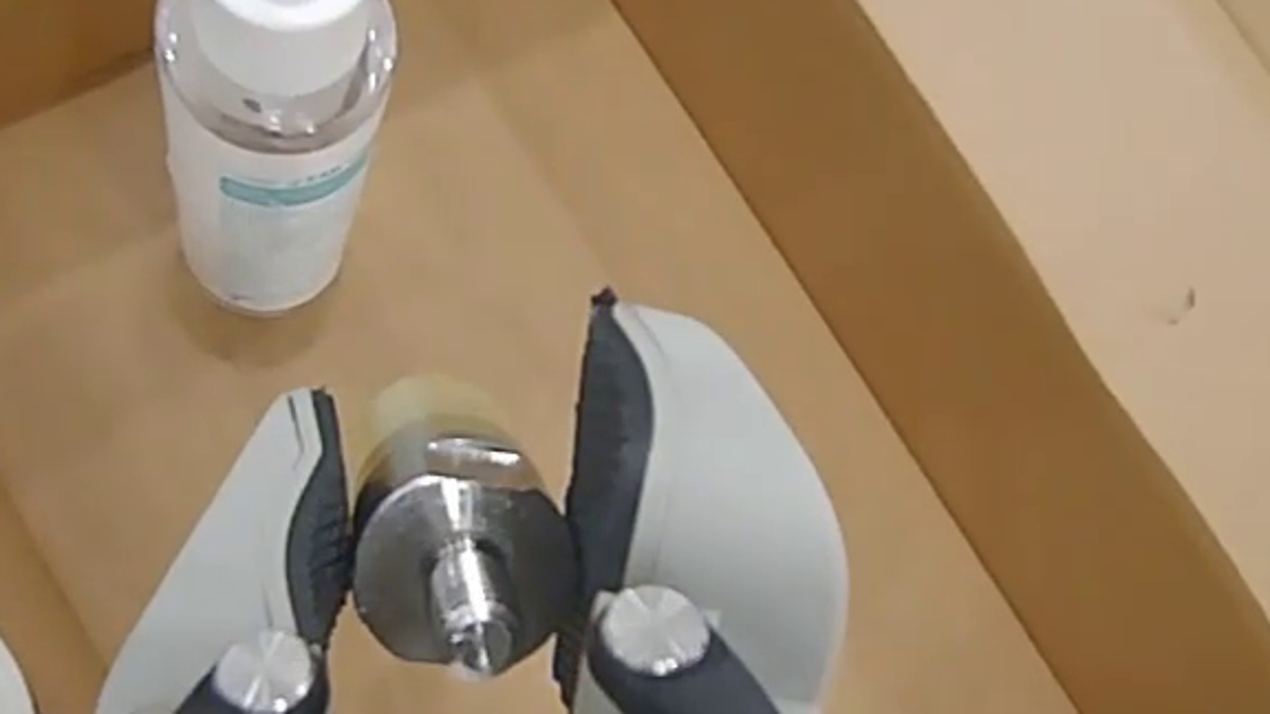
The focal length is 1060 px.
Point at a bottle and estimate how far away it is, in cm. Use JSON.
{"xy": [274, 29], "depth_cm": 15.1}
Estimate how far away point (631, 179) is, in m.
0.28
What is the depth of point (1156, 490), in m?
0.23
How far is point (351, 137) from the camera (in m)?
0.18
